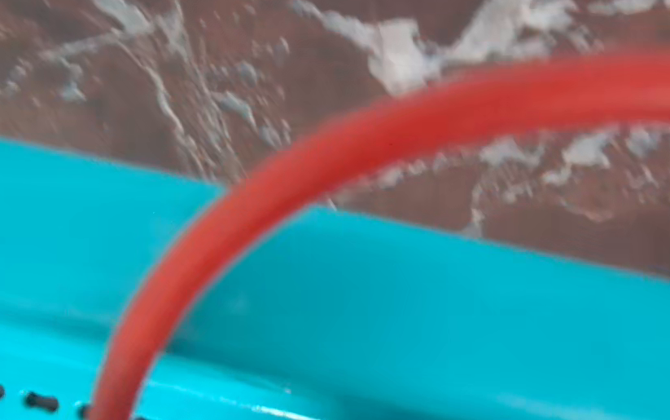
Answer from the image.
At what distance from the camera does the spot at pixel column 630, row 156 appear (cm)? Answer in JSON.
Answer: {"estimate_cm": 14.7}
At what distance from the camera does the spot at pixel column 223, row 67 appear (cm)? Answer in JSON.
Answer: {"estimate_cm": 15.9}
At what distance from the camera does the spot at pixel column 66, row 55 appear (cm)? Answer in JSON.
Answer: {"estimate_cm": 16.2}
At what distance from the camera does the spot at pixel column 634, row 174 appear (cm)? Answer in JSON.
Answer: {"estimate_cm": 14.7}
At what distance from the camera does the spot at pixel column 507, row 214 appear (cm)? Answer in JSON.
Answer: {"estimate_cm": 14.7}
